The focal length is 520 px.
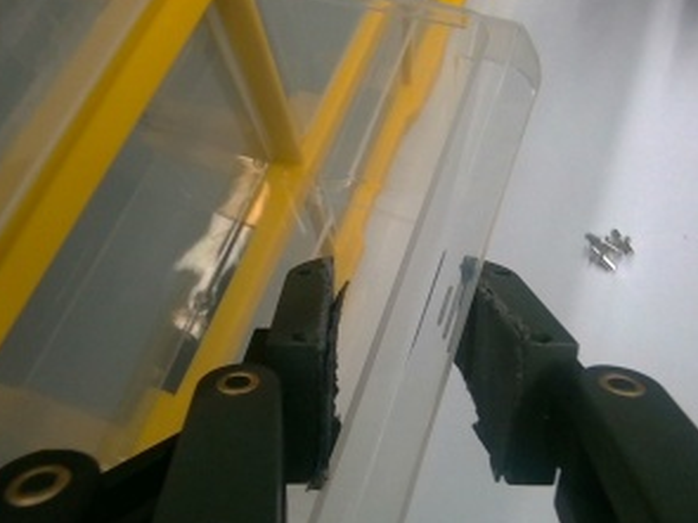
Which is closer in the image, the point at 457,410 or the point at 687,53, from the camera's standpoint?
the point at 457,410

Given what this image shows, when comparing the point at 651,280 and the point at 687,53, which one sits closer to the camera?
the point at 651,280

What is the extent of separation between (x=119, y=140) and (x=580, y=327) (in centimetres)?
25.8

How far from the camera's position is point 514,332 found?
7.8 centimetres

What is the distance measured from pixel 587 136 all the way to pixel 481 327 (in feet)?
0.91

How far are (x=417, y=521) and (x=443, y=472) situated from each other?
27 mm

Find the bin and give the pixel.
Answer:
(443, 221)

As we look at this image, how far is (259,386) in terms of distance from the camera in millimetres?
70

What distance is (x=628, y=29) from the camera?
34.8cm

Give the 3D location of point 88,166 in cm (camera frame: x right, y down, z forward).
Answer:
(-4.5, -1.6, 8.9)

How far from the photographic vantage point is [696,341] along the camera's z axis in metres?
0.27

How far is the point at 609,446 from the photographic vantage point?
0.06 metres

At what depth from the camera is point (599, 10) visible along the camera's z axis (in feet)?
1.17

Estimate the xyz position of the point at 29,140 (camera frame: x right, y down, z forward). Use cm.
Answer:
(-5.1, -1.9, 8.3)

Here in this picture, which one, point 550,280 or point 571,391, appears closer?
point 571,391

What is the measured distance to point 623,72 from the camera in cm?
33.5

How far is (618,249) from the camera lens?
0.29 m

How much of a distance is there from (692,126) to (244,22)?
1.008 feet
